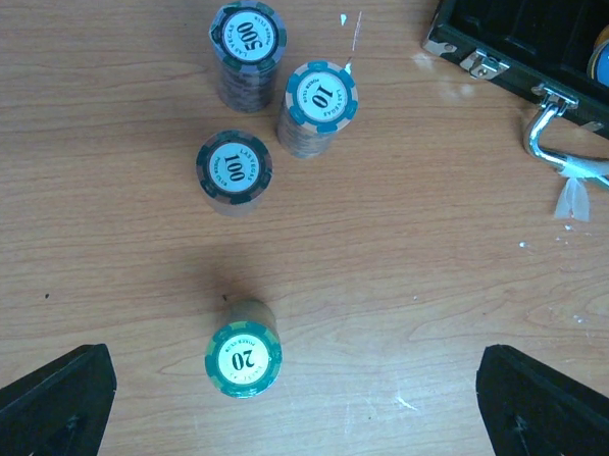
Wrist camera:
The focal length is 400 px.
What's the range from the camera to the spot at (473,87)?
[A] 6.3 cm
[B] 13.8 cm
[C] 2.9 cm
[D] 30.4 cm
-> [D]
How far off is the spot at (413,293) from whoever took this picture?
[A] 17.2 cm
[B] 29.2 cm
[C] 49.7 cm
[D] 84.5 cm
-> [B]
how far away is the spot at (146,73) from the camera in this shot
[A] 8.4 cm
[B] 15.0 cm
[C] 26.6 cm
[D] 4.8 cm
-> [C]
